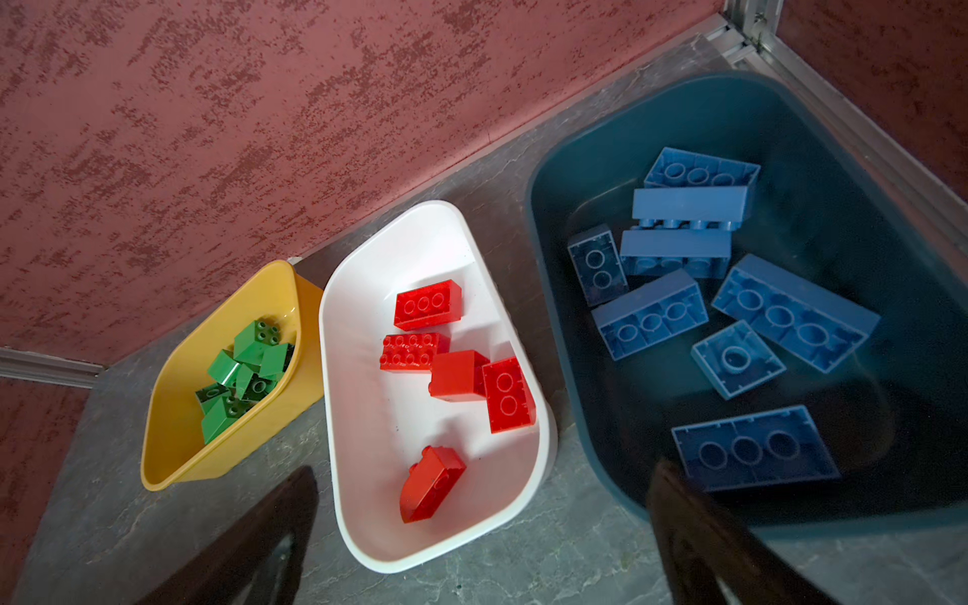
### Determine the axial distance between the fingertips and the blue lego at pixel [754, 450].
(A) 0.136 m
(B) 0.028 m
(C) 0.062 m
C

### Must the end effector translate rightward to align with the blue lego at pixel [754, 450]?
(A) No
(B) Yes
B

